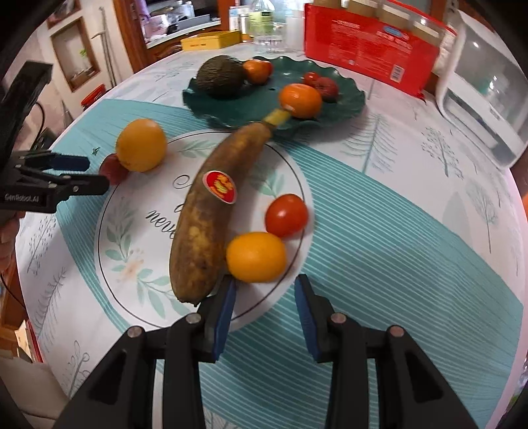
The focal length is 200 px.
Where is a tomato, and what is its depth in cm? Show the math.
Pixel: (286, 215)
Edge pixels: (268, 206), (306, 225)
Apparent size = sqrt((306 - 268)**2 + (225 - 206)**2) = 42 px
True size ~ 2.7 cm
Distance = focal length * true size / apparent size = 200 * 2.7 / 42 = 12.9 cm
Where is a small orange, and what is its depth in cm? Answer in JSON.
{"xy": [255, 257], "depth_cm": 10.8}
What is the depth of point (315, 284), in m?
0.127
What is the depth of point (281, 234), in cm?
12.9
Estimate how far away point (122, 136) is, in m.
0.137
